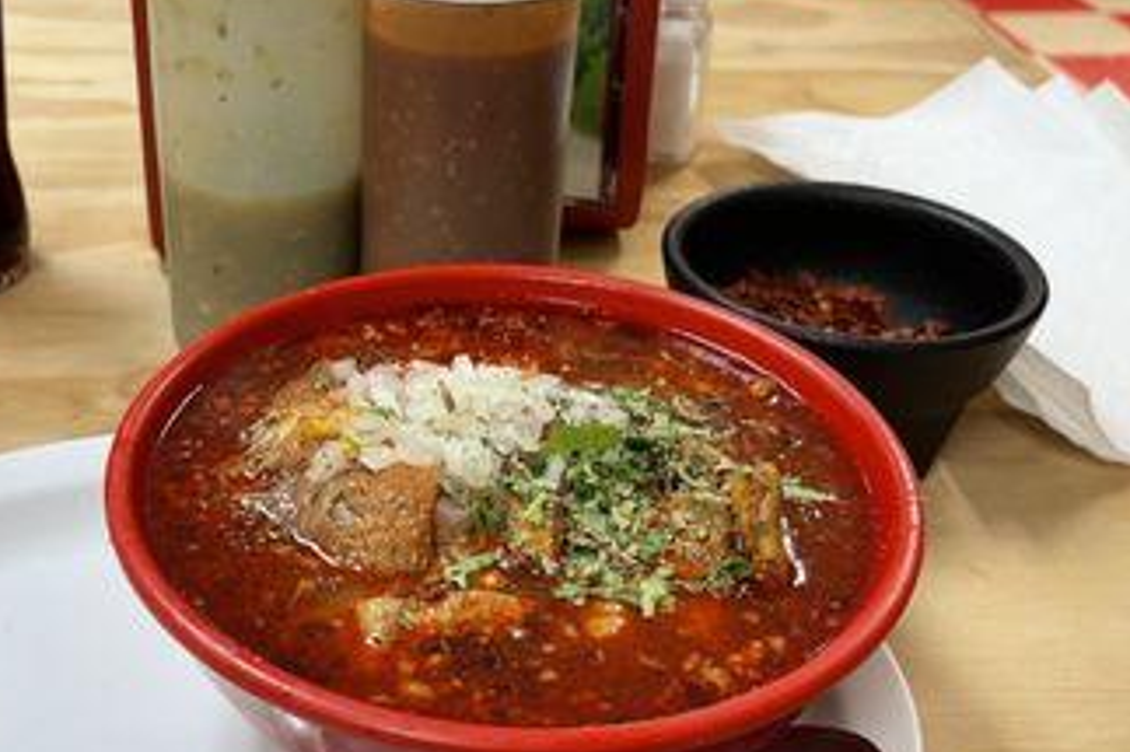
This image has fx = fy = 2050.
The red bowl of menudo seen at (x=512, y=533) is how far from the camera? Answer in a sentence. From the viewpoint of this photo, the red bowl of menudo seen at (x=512, y=533) is 47.6 centimetres away.
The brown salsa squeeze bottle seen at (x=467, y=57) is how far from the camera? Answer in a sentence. From the viewpoint of this photo, the brown salsa squeeze bottle seen at (x=467, y=57) is 56.8 centimetres away.
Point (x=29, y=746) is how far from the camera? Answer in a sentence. From the viewpoint of this photo, point (x=29, y=746) is 48.6 centimetres away.
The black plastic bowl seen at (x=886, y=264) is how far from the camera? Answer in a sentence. From the viewpoint of this photo, the black plastic bowl seen at (x=886, y=264) is 62.1 centimetres away.
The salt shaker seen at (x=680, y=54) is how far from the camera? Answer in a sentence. From the viewpoint of this photo, the salt shaker seen at (x=680, y=54) is 73.2 centimetres away.
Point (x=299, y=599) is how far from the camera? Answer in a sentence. From the viewpoint of this photo, point (x=299, y=599) is 46.0 centimetres away.
